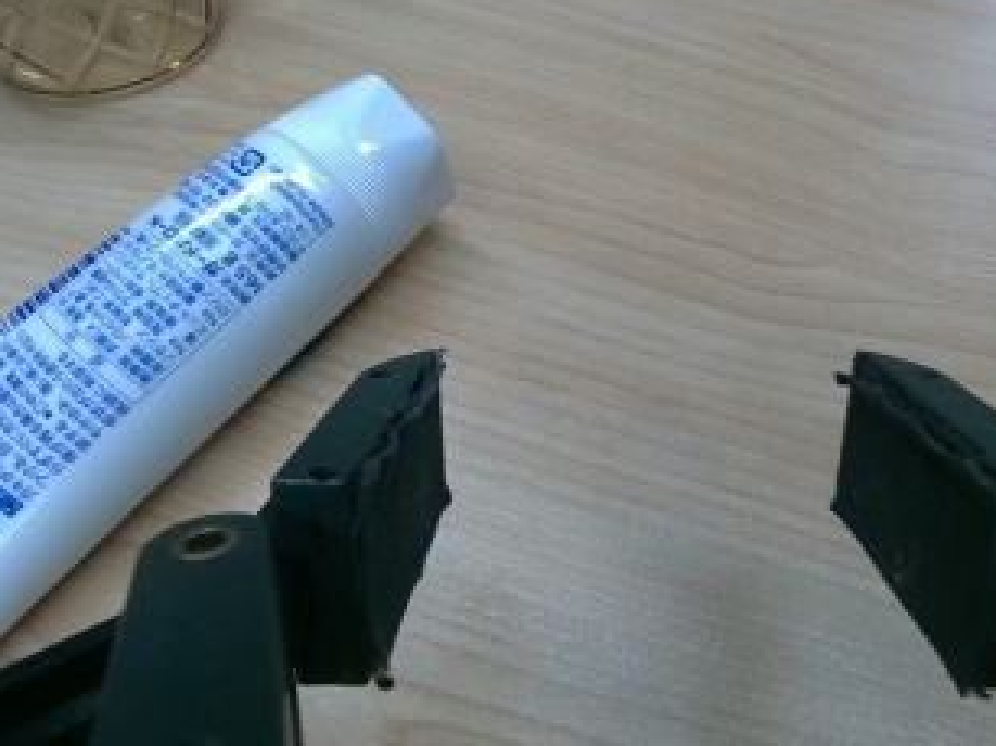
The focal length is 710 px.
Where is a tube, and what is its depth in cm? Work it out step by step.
Location: (63, 412)
Endpoints: (57, 278), (208, 436)
Size in pixels = √((208 - 57)² + (436 - 278)²) = 219 px
True size ≈ 3.9 cm
Distance from the camera = focal length × true size / size in pixels = 710 × 3.9 / 219 = 12.6 cm
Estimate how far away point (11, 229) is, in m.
0.177
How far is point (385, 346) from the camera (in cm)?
16.1
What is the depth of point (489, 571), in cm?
13.3
